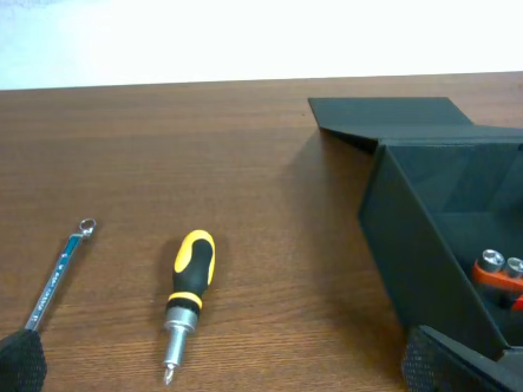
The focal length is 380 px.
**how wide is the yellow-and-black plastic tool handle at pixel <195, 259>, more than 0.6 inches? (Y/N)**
Y

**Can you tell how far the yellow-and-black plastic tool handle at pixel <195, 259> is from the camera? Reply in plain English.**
11.2 inches or so.

